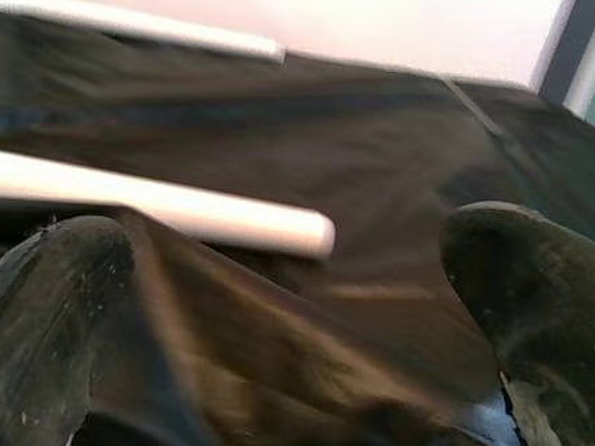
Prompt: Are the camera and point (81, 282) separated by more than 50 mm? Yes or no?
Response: yes

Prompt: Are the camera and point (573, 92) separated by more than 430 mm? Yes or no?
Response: yes

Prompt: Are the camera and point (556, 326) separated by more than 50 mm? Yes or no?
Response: yes

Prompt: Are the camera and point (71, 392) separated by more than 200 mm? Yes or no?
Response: no

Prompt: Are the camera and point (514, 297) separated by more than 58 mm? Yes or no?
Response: yes

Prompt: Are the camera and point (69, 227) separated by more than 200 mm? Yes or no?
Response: no

